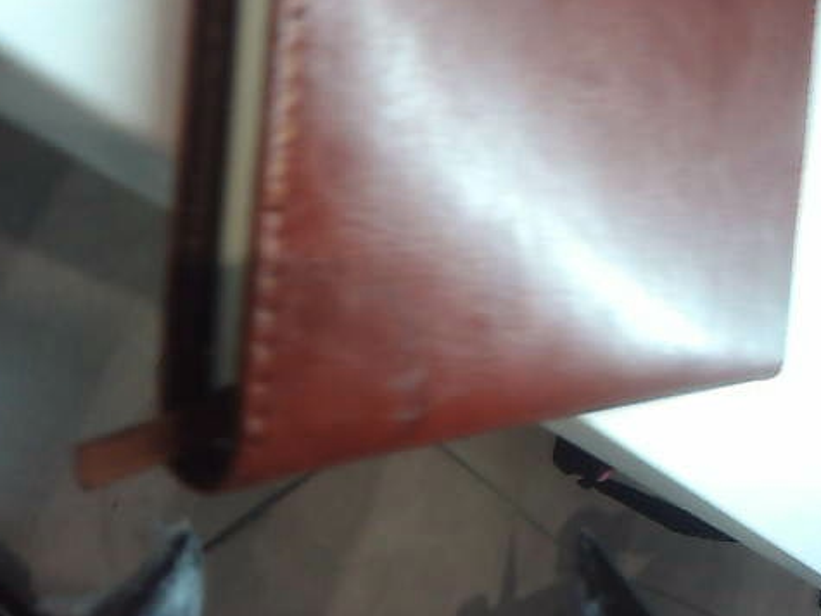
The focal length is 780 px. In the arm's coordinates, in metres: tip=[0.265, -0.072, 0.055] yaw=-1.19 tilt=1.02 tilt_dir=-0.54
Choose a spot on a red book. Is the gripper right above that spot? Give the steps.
Red book: at (528, 142)
Going straight down, the gripper lands at: (314, 539)
Gap right in the picture: about 0.041 m
Gap up in the picture: about 0.058 m
Picture right, in the arm's axes = (cos(yaw), sin(yaw)) = (cos(-1.19), sin(-1.19)) = (0.372, -0.928)
Picture up, in the arm's axes = (-sin(yaw), cos(yaw)) = (0.928, 0.372)
Move = gap right * picture right + gap up * picture up = 0.041 * (0.372, -0.928) + 0.058 * (0.928, 0.372) = (0.069, -0.016) m
New position = tip + move = (0.265, -0.072) + (0.069, -0.016) = (0.334, -0.088) m
Length of the move = sqrt(0.069^2 + (-0.016)^2) = 0.071 m
Lined up (within 0.02 m)? 0.071 >= 0.02, so no
